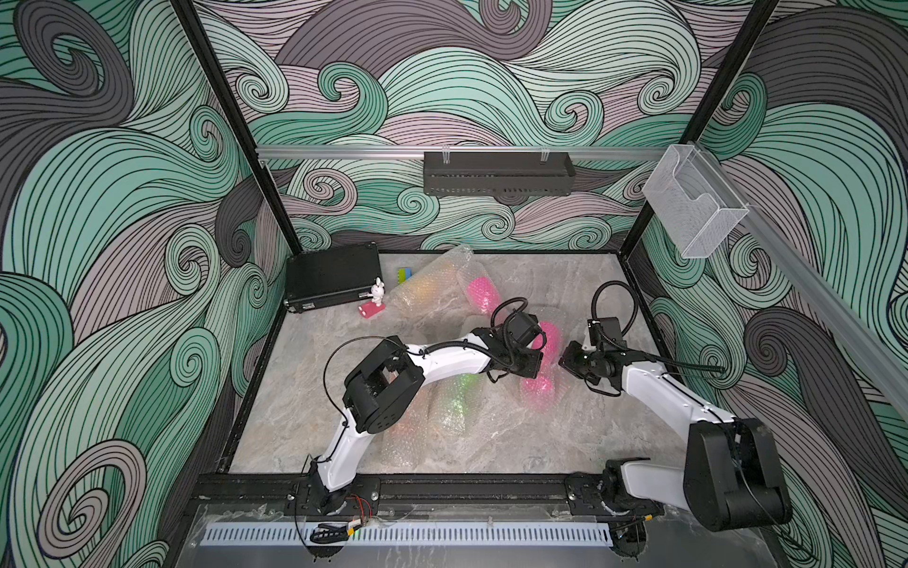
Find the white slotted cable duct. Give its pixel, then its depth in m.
(592, 533), 0.708 m
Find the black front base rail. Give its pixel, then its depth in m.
(583, 489), 0.747 m
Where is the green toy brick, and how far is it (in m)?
(402, 275), 1.164 m
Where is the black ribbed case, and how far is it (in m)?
(350, 270), 1.196 m
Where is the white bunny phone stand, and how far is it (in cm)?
(378, 291), 102.9 cm
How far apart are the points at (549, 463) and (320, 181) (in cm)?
99.8
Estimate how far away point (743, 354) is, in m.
0.79
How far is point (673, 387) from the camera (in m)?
0.53
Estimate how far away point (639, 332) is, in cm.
102.1
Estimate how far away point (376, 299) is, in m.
1.04
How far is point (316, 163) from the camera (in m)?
1.02
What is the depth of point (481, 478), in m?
0.77
